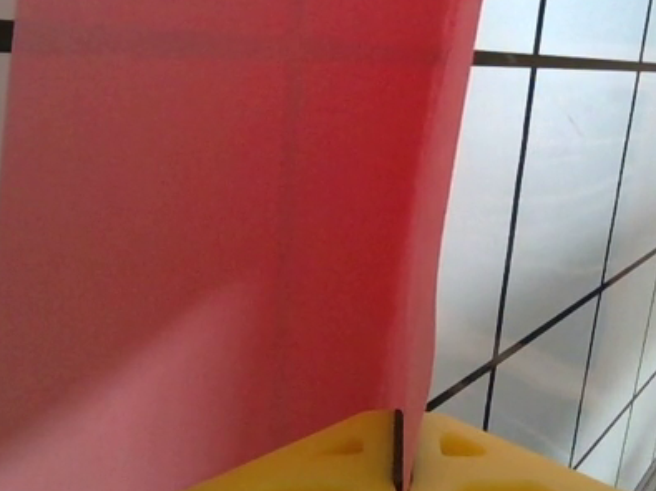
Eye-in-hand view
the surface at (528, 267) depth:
224mm
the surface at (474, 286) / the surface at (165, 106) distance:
121mm
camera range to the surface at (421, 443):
80mm
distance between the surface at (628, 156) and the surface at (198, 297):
228mm
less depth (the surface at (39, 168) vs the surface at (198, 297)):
The surface at (39, 168)
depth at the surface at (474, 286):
196mm
